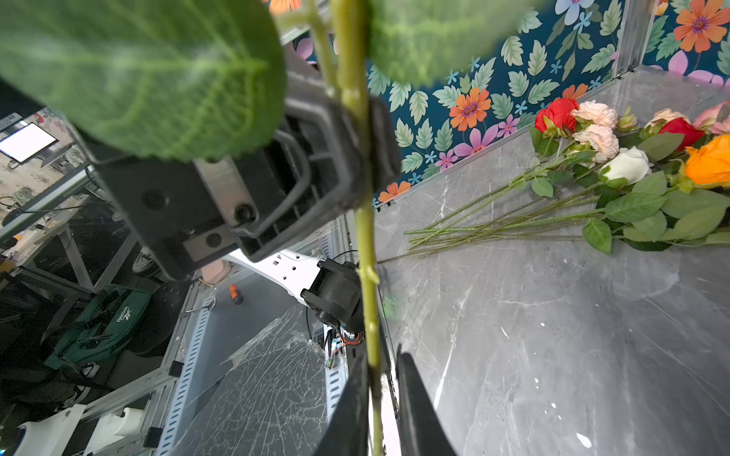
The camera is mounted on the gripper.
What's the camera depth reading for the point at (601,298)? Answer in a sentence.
The point at (601,298) appears at a camera distance of 35.1 cm.

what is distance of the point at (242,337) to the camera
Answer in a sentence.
Measured from the camera, the point at (242,337) is 57.6 cm away.

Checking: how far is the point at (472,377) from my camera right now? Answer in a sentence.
In this image, the depth of the point at (472,377) is roughly 36.1 cm.

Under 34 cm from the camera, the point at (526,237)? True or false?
False

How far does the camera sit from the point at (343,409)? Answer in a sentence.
The point at (343,409) appears at a camera distance of 6.8 cm.

